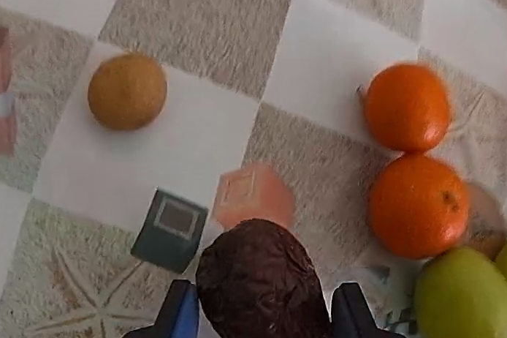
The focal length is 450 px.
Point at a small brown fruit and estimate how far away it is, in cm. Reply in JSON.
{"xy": [128, 86], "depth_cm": 13.1}
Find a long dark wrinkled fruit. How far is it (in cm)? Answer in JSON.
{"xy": [258, 281], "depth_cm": 11.3}
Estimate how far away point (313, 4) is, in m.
0.185
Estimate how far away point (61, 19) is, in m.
0.149
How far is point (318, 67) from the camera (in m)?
0.178
